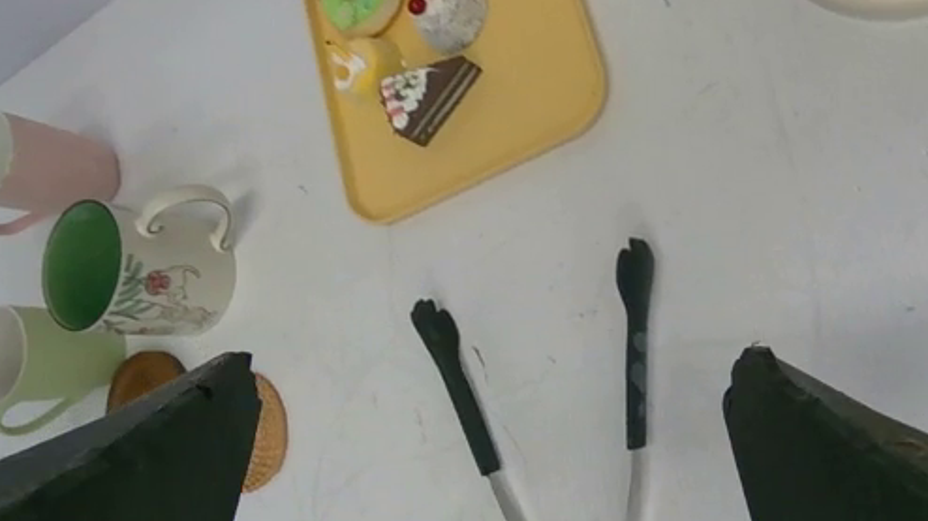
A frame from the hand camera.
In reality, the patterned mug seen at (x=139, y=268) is 4 inches wide.
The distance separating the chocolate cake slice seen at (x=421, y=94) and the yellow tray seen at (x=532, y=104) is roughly 3 inches.
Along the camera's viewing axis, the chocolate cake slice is 22 inches out.
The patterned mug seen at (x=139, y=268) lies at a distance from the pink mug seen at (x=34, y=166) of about 7 inches.
